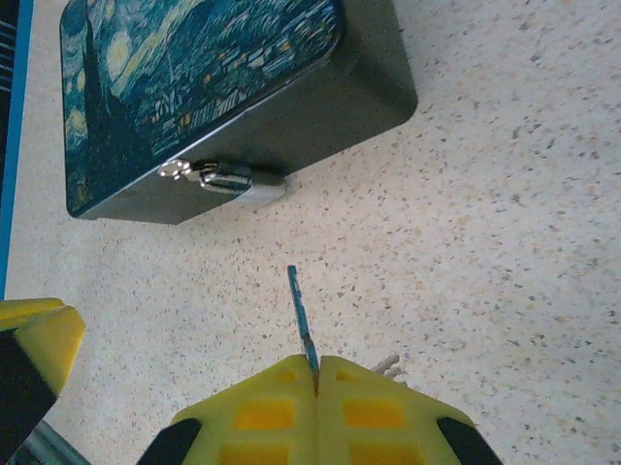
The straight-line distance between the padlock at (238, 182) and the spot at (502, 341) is 0.167 meters.
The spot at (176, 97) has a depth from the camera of 0.203 meters.
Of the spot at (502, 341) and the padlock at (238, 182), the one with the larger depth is the padlock at (238, 182).
